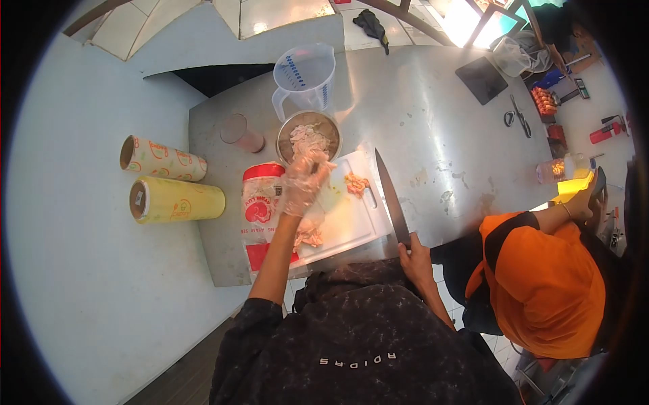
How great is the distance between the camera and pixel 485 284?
1.269 feet

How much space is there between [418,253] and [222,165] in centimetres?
63.1

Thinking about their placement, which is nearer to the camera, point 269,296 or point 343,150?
point 269,296

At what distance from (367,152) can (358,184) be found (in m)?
0.100

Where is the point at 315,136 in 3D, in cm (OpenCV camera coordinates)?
(-2.6, -20.0, 56.4)

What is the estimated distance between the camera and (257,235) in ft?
1.775

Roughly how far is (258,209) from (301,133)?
0.249 meters

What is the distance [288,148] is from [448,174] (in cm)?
48.4

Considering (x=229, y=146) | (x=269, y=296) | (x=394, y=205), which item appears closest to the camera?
(x=269, y=296)

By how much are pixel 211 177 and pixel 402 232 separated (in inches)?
24.06

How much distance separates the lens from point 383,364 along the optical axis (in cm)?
18.1

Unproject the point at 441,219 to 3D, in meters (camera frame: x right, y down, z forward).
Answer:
(0.346, 0.036, 0.542)

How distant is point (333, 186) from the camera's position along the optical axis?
0.569 metres

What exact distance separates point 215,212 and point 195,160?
0.185 m

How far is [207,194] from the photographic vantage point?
20.83 inches

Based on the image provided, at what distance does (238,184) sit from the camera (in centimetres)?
61.3

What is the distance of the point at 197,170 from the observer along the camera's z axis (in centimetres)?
58.4

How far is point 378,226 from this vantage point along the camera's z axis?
0.563 metres

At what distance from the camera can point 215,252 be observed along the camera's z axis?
0.627 m

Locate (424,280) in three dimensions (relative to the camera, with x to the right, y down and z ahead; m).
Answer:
(0.221, 0.162, 0.397)

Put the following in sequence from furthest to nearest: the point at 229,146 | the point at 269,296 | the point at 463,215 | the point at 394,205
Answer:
the point at 229,146 → the point at 463,215 → the point at 394,205 → the point at 269,296

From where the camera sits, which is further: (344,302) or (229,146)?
(229,146)
